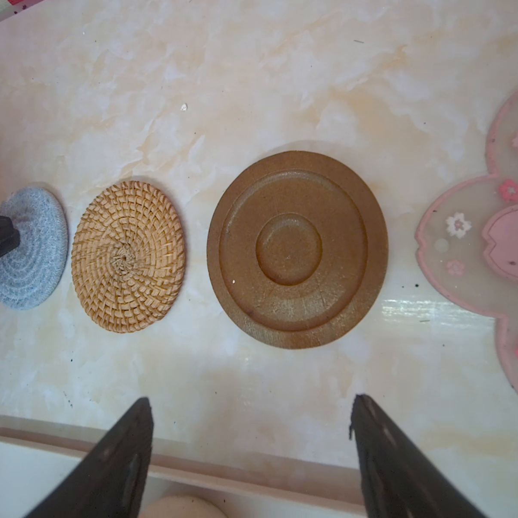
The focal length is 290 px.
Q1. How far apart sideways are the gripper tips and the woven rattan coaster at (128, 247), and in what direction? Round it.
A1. left: 9 centimetres

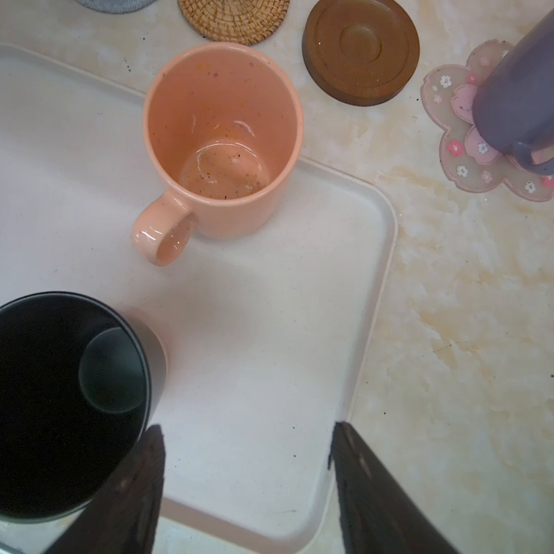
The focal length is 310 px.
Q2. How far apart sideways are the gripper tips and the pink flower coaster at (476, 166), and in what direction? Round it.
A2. right: 21 centimetres

